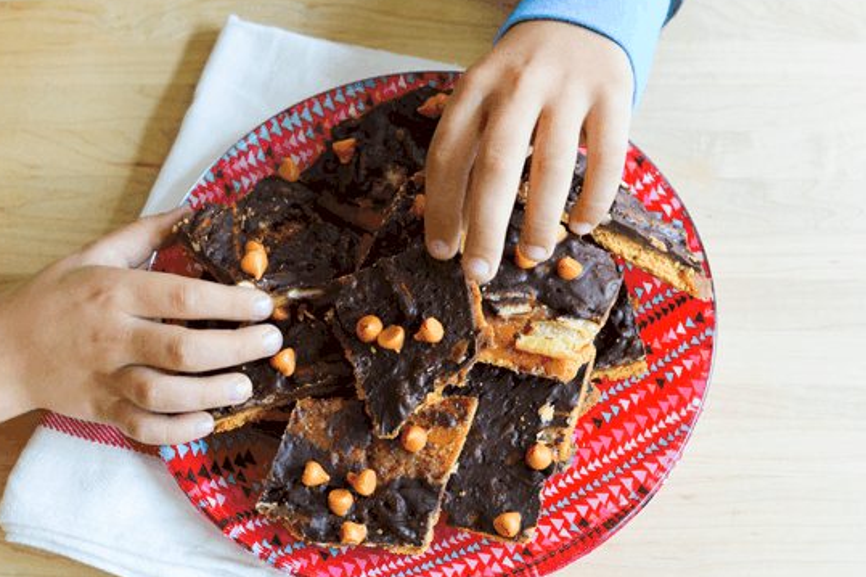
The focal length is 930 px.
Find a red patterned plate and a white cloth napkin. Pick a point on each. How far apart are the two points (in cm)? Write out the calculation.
Red patterned plate: pixel (569, 497), depth ~ 42.4 cm
White cloth napkin: pixel (135, 484), depth ~ 44.8 cm
Gap in the image plane ~ 20.5 cm
Depth gap = 44.8 - 42.4 = 2.4 cm
Total distance = sqrt(gap in the image plane**2 + depth gap**2) = sqrt(20.5**2 + 2.4**2) = 20.6 cm
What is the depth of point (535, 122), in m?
0.37
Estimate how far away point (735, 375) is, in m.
0.46
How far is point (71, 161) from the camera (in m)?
0.51
